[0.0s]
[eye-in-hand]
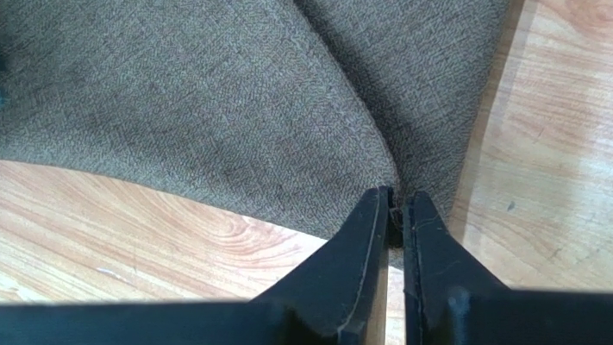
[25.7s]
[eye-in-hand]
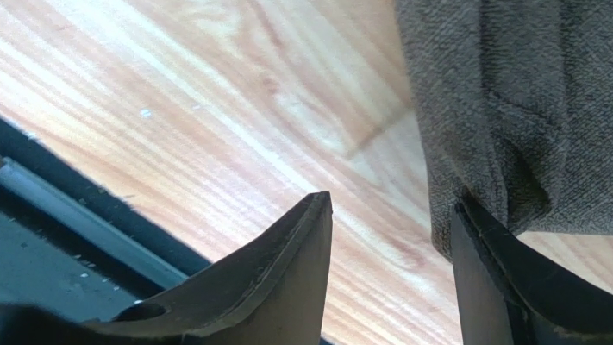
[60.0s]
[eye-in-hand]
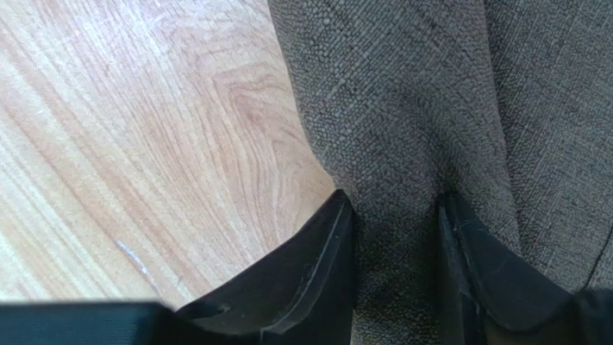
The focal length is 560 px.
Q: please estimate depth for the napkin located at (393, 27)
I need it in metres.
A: Approx. 0.128 m
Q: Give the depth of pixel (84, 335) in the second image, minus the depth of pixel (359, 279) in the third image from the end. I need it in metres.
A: -0.045 m
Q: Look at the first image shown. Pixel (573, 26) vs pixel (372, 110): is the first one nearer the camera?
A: Yes
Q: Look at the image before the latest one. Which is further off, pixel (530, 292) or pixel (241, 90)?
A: Pixel (241, 90)
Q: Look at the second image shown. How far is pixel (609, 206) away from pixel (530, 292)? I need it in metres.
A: Approx. 0.086 m
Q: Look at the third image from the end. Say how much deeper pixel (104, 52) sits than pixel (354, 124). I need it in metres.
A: Approx. 0.044 m
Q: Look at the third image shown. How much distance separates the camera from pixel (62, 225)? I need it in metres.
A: Approx. 0.171 m
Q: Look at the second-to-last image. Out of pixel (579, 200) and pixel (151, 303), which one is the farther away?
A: Pixel (579, 200)
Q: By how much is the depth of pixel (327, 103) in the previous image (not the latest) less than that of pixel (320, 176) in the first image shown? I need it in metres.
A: 0.029 m
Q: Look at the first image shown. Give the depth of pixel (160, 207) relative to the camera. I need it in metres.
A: Approx. 0.235 m
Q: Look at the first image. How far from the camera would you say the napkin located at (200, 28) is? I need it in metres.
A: Approx. 0.197 m
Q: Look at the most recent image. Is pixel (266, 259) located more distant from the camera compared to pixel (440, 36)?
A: No
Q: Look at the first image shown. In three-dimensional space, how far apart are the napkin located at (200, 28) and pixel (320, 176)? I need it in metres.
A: Approx. 0.067 m
